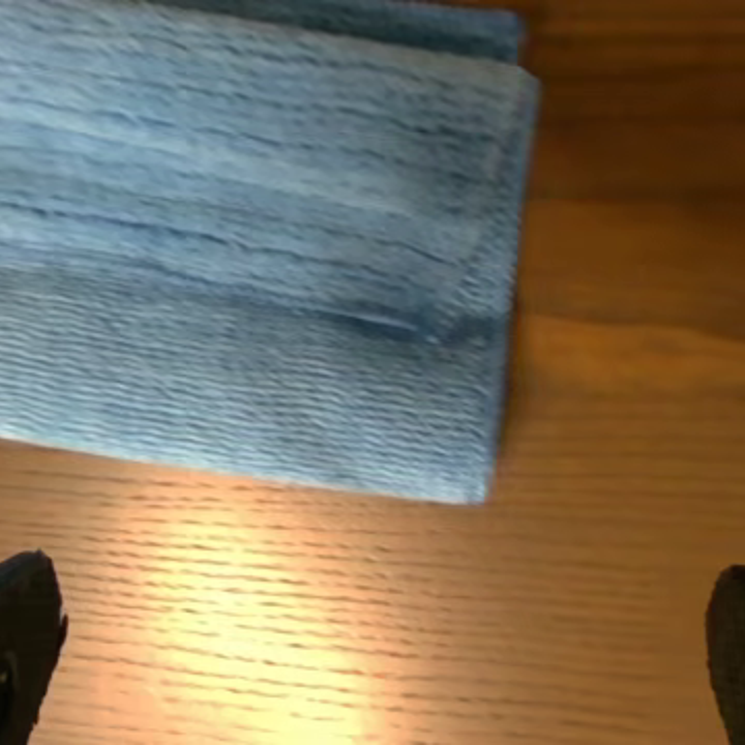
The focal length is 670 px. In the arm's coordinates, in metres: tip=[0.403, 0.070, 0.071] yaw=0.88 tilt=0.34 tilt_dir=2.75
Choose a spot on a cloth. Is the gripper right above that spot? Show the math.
Cloth: at (121, 224)
Where the gripper would land: (407, 490)
Gap right in the picture ≈ -0.072 m
Gap up in the picture ≈ 0.062 m
Picture right, in the arm's axes = (cos(yaw), sin(yaw)) = (cos(0.88), sin(0.88)) = (0.637, 0.771)
Picture up, in the arm's axes = (-sin(yaw), cos(yaw)) = (-0.771, 0.637)
Move = gap right × picture right + gap up × picture up = -0.072 × (0.637, 0.771) + 0.062 × (-0.771, 0.637) = (-0.094, -0.016) m
Target = tip + move = (0.403, 0.070) + (-0.094, -0.016) = (0.309, 0.054) m
Distance to move = √((-0.094)² + (-0.016)²) = 0.095 m
Lined up (within 0.02 m)? 0.095 ≥ 0.02, so no
